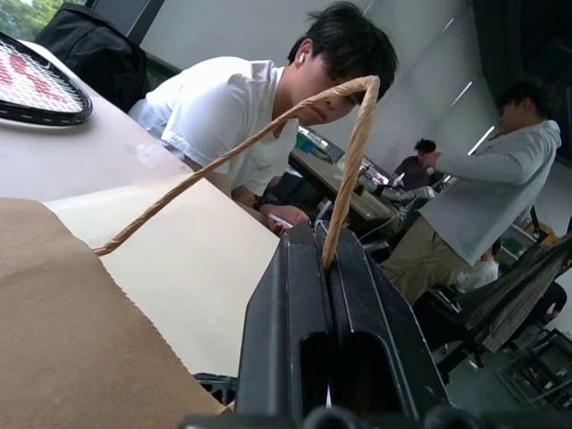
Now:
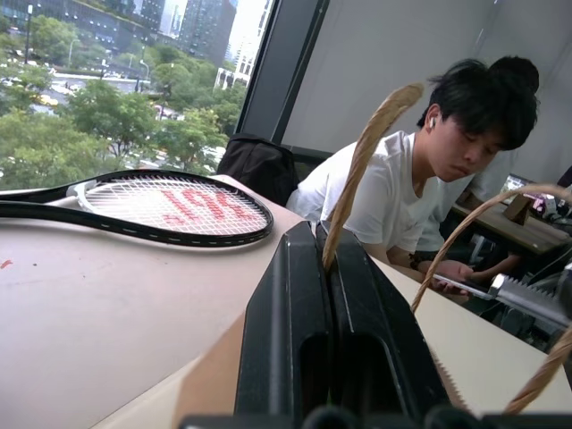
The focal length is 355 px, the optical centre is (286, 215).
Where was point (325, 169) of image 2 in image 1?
[179, 81]
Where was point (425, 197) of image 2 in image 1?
[283, 140]
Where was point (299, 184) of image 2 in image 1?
[148, 93]
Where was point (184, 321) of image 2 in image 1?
out of view
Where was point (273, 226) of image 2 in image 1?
[91, 117]
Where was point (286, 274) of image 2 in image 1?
on the gripper
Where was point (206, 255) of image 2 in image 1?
out of view
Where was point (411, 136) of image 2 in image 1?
[280, 69]
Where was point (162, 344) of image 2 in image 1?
out of view
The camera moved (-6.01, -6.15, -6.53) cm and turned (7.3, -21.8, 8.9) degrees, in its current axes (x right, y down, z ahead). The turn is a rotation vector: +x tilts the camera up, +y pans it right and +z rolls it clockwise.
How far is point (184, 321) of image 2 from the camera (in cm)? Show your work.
Same point in image 1: out of view, so can't triangulate
Depth by eye: about 34.9 cm
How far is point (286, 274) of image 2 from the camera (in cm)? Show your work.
Same point in image 1: it moves with the camera, so can't triangulate
Depth by eye: about 6.9 cm
